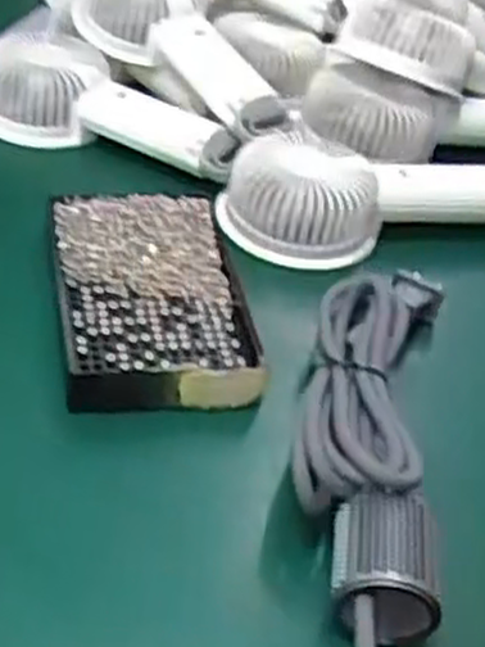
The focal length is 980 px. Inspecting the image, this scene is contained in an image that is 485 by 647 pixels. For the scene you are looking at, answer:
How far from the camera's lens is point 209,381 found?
43.5 cm

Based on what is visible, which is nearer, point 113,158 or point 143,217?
point 143,217

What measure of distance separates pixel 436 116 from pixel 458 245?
0.09 meters

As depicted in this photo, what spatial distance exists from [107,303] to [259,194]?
11.6cm

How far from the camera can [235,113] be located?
579 millimetres

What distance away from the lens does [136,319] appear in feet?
1.52

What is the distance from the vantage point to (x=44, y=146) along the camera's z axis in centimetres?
59.1

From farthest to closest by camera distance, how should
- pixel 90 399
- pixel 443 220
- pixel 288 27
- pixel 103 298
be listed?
pixel 288 27 > pixel 443 220 > pixel 103 298 > pixel 90 399

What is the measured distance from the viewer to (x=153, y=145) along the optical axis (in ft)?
1.88

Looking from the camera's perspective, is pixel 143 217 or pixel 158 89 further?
pixel 158 89

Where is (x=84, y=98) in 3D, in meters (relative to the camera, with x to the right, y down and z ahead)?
(-0.094, -0.134, 0.576)

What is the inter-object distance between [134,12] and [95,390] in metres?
0.29

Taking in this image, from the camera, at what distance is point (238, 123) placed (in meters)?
0.58

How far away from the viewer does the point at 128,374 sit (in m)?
0.42

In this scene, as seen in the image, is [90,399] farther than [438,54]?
No

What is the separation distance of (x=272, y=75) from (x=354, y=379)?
277 millimetres

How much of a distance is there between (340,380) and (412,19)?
27.6 cm

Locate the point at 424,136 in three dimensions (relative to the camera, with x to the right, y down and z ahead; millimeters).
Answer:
(111, -116, 618)

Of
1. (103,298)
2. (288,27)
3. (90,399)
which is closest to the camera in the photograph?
(90,399)

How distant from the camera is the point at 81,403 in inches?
16.78

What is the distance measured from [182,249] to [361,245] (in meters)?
0.10

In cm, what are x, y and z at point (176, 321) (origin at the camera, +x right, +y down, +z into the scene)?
(-3.2, -0.1, 46.7)

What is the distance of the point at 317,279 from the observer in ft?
1.76
